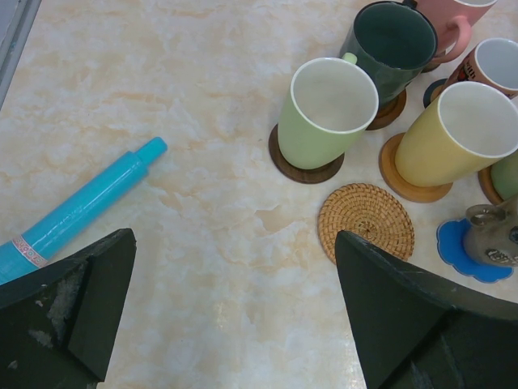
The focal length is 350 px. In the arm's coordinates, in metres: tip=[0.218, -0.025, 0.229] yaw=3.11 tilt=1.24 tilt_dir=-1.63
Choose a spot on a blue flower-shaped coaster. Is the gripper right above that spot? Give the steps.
Blue flower-shaped coaster: at (452, 230)
Where the gripper would land: (215, 292)
Gap right in the picture ≈ 0.265 m
Gap up in the picture ≈ 0.069 m
Picture right, in the arm's axes = (cos(yaw), sin(yaw)) = (cos(3.11), sin(3.11)) = (-1.000, 0.032)
Picture up, in the arm's axes = (-sin(yaw), cos(yaw)) = (-0.032, -1.000)
Move = gap right * picture right + gap up * picture up = 0.265 * (-1.000, 0.032) + 0.069 * (-0.032, -1.000) = (-0.267, -0.061) m
Goal = tip + move = (0.218, -0.025) + (-0.267, -0.061) = (-0.049, -0.086) m
Length of the move = sqrt((-0.267)^2 + (-0.061)^2) = 0.274 m
Lined up (within 0.02 m)? 0.274 >= 0.02, so no
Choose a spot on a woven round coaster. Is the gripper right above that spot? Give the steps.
Woven round coaster: at (361, 210)
Where the gripper would land: (215, 292)
Gap right in the picture ≈ 0.160 m
Gap up in the picture ≈ 0.089 m
Picture right, in the arm's axes = (cos(yaw), sin(yaw)) = (cos(3.11), sin(3.11)) = (-1.000, 0.032)
Picture up, in the arm's axes = (-sin(yaw), cos(yaw)) = (-0.032, -1.000)
Move = gap right * picture right + gap up * picture up = 0.160 * (-1.000, 0.032) + 0.089 * (-0.032, -1.000) = (-0.163, -0.084) m
Goal = tip + move = (0.218, -0.025) + (-0.163, -0.084) = (0.055, -0.109) m
Length of the move = sqrt((-0.163)^2 + (-0.084)^2) = 0.183 m
Lined up (within 0.02 m)? 0.183 >= 0.02, so no
